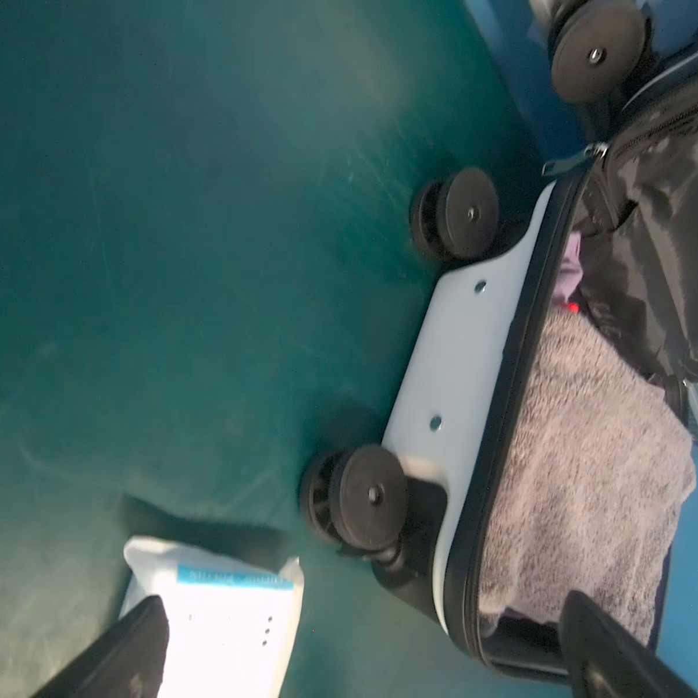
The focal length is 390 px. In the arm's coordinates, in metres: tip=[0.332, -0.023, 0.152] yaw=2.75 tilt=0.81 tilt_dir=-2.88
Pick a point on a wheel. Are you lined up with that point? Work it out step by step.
Wheel: pixel (601, 39)
Going straight down, the gripper lands at: (184, 469)
Offset right in the image ≈ 0.233 m
Offset up in the image ≈ 0.254 m
Image right, in the arm's axes = (cos(yaw), sin(yaw)) = (cos(2.75), sin(2.75)) = (-0.924, 0.382)
Image up, in the arm's axes = (-sin(yaw), cos(yaw)) = (-0.382, -0.924)
Move = offset right × image right + offset up × image up = 0.233 × (-0.924, 0.382) + 0.254 × (-0.382, -0.924) = (-0.312, -0.146) m
Target = tip + move = (0.332, -0.023) + (-0.312, -0.146) = (0.020, -0.169) m
Length of the move = √((-0.312)² + (-0.146)²) = 0.344 m
Lined up (within 0.02 m)? 0.344 ≥ 0.02, so no
